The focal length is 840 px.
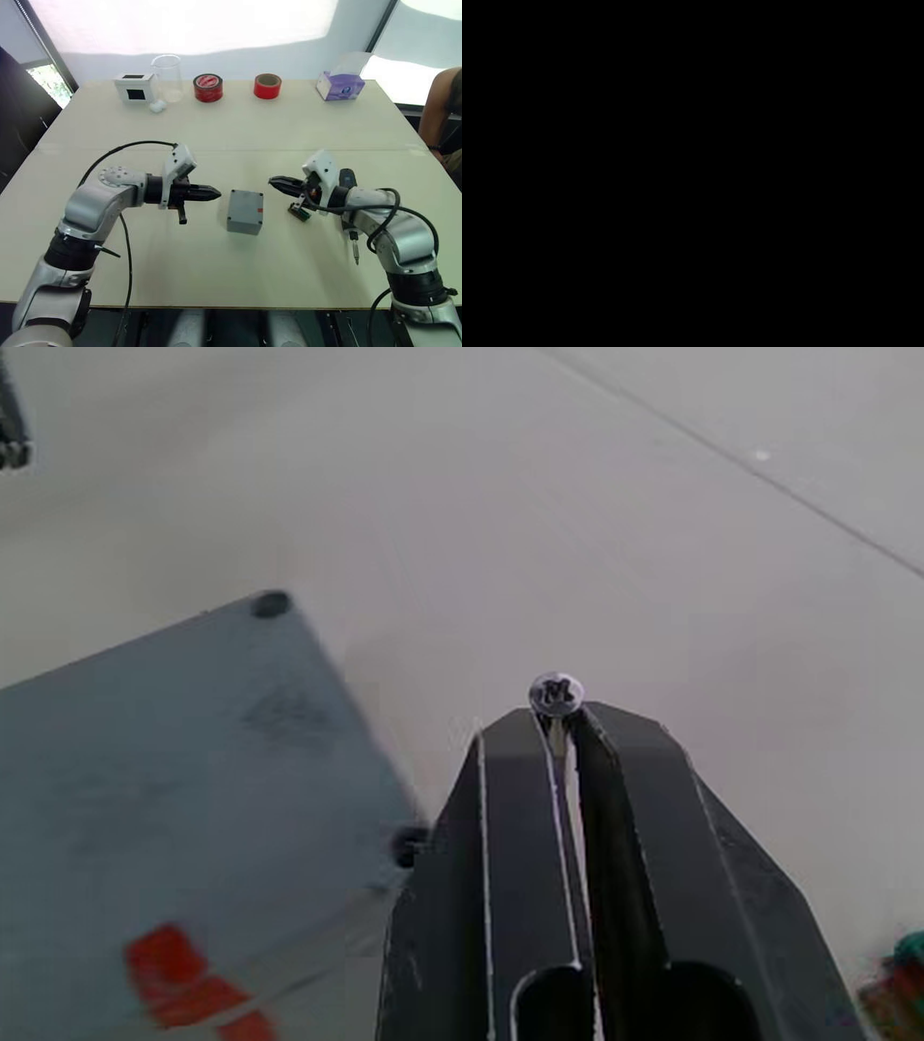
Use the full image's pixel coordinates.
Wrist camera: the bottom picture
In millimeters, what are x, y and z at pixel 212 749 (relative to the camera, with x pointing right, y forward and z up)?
(-43, 148, -10)

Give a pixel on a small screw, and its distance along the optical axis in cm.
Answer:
[551, 694], 10.4 cm

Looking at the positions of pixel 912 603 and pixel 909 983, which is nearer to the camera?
pixel 909 983

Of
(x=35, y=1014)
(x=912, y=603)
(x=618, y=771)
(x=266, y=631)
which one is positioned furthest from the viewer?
(x=912, y=603)

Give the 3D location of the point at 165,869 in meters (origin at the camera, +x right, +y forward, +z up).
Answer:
(-0.047, 0.134, -0.028)

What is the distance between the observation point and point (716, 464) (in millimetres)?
295

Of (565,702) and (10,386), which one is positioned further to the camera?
(10,386)

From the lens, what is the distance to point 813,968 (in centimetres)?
6.1

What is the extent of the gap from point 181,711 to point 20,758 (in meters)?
0.03

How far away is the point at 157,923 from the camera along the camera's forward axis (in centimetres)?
12.9

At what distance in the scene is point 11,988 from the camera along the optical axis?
123 mm

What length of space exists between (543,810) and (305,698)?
0.09 metres

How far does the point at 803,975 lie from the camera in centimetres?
6.0

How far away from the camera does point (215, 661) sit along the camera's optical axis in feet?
0.53

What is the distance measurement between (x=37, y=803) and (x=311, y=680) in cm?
5.1

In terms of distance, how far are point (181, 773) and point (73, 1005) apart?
0.04 meters

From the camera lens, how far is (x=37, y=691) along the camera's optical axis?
0.516 feet

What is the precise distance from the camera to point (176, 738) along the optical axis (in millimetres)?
150
